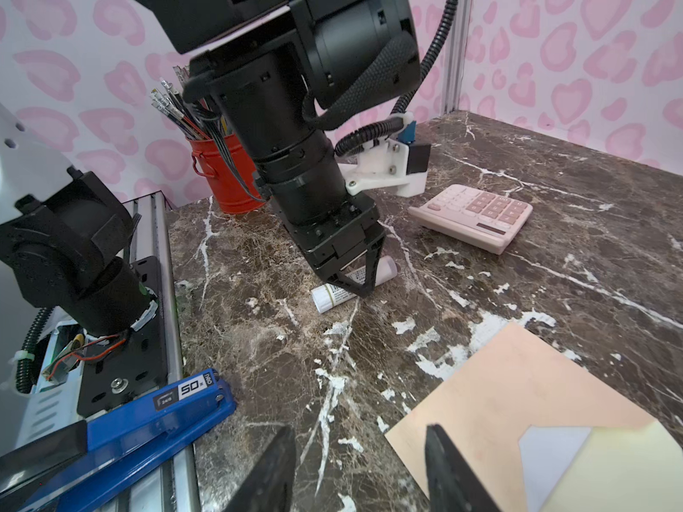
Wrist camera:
<question>My fingers need to get to the letter seen at (x=548, y=449). Left or right, up or down, forward or back, by how much each? A rough figure will do.</question>
<answer>Shift 135 mm to the right, 116 mm down and 60 mm forward.</answer>
